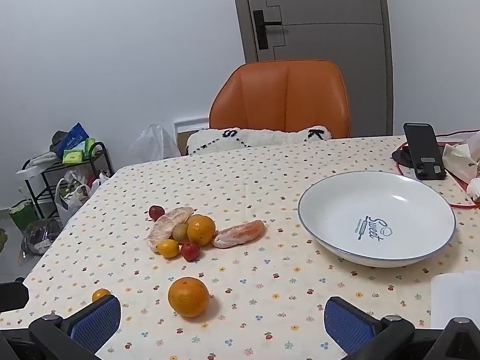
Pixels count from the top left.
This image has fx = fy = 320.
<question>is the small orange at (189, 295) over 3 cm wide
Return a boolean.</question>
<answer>true</answer>
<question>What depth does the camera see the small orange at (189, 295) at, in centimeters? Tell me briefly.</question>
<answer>The small orange at (189, 295) has a depth from the camera of 30.8 cm.</answer>
